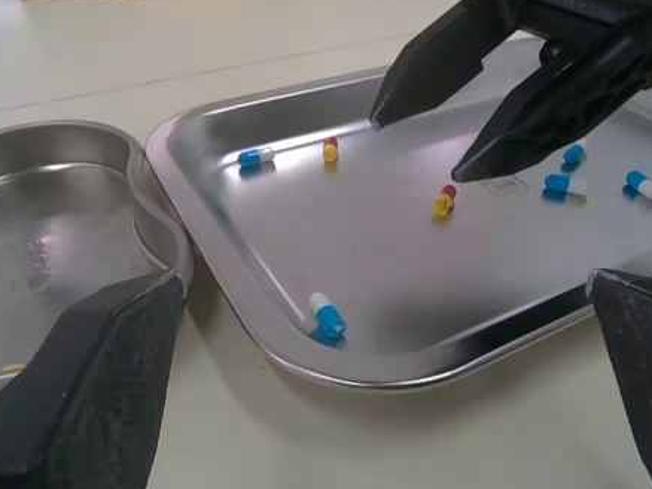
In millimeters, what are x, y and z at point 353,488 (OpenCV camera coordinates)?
(8, 66, 160)

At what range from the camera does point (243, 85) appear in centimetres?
40.5

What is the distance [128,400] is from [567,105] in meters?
0.145

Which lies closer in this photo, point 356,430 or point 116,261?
point 356,430

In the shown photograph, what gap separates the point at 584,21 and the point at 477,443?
13.7 cm

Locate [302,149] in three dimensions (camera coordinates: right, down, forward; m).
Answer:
(-0.012, -0.051, 0.318)

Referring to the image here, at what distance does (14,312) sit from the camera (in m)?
0.223

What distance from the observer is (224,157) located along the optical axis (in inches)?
12.16

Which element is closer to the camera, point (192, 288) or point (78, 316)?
point (78, 316)

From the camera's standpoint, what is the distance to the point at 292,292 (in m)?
0.222

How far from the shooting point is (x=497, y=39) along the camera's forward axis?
220 millimetres

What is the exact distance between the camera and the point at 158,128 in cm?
28.9

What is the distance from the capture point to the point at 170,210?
23.5 cm

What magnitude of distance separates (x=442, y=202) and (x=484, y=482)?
13.2cm

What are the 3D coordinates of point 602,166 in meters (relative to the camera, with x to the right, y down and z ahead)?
(0.140, -0.040, 0.292)

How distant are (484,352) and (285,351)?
5.6 cm

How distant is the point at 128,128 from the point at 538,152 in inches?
10.18

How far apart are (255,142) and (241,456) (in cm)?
19.0

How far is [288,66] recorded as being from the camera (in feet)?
1.418

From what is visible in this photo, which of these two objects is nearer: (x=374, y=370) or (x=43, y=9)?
(x=374, y=370)

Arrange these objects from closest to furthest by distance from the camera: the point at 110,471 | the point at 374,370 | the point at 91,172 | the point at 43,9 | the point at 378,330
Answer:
1. the point at 110,471
2. the point at 374,370
3. the point at 378,330
4. the point at 91,172
5. the point at 43,9

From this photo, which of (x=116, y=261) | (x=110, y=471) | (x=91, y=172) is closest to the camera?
(x=110, y=471)

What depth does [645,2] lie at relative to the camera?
165 millimetres
